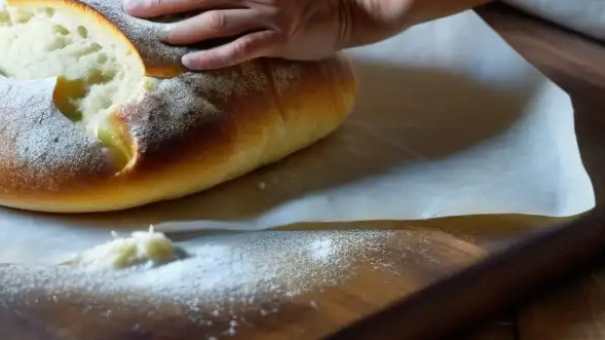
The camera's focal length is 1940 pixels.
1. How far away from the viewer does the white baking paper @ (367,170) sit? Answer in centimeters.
120.3 cm
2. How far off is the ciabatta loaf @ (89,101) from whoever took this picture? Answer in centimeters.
116.3 cm
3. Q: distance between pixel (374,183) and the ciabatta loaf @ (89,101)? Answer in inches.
7.2 in
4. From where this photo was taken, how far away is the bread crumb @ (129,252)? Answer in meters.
1.091 m
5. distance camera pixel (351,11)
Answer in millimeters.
1234 mm
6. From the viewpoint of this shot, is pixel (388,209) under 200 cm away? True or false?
True
